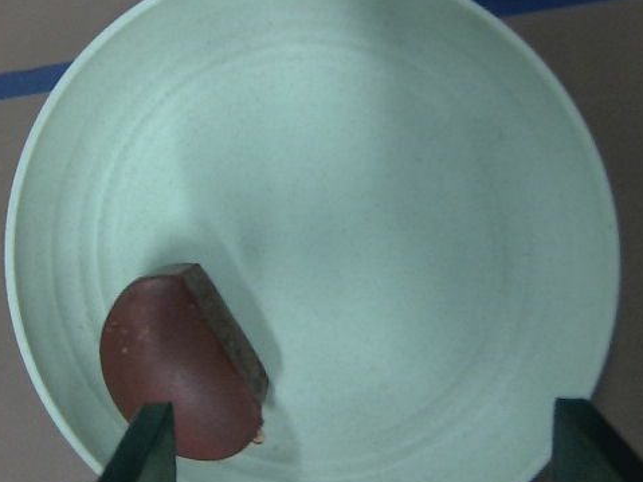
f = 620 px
<question>Fingertips: closer than 5 cm to the green plate at [321, 129]? Answer yes or no.</question>
<answer>no</answer>
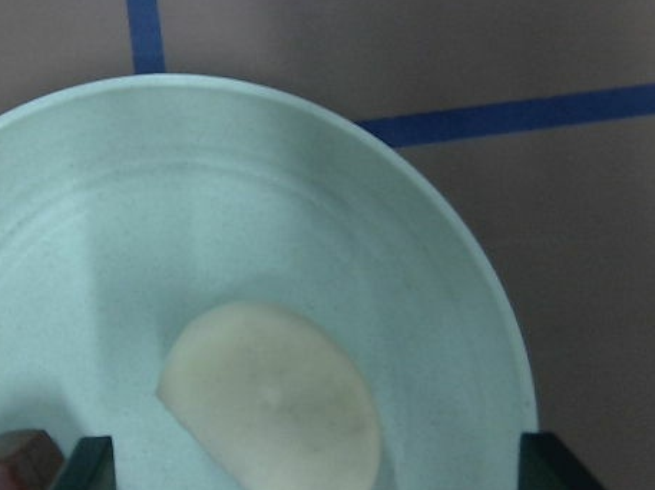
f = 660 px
<question>Fingertips: closer than 6 cm to the green plate at [22, 290]? Answer yes or no.</question>
<answer>no</answer>
